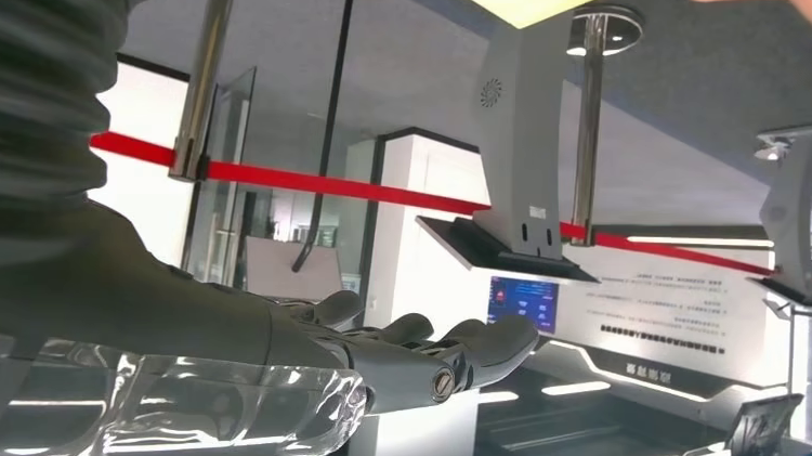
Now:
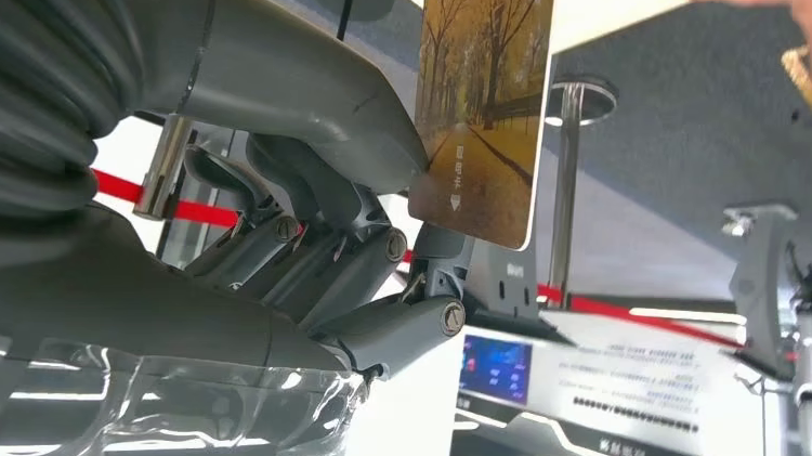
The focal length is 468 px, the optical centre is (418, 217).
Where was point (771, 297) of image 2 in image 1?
[803, 222]
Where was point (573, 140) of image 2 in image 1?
[596, 71]
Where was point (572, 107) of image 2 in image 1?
[595, 37]
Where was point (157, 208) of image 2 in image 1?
[190, 170]
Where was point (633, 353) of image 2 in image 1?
[661, 281]
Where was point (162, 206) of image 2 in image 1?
[195, 168]
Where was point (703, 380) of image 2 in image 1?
[731, 305]
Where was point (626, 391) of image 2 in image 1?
[653, 317]
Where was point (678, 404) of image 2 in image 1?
[705, 328]
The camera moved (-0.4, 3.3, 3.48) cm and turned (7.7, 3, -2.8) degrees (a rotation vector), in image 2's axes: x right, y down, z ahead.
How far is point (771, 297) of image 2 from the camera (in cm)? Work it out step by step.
In image 1: (803, 222)
Lens distortion: small
Corrected for the turn = (803, 222) rotated by (-7.7, -3, 2.8) degrees = (766, 302)
Shift in x = 766 - 771 = -5 px, too small to triangulate
Depth by eye: about 300.6 cm
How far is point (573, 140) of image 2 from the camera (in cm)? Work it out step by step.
In image 1: (596, 71)
Lens distortion: small
Corrected for the turn = (596, 71) rotated by (-7.7, -3, 2.8) degrees = (569, 147)
Shift in y = 147 - 140 = 7 px, too small to triangulate
Depth by eye: about 200.4 cm
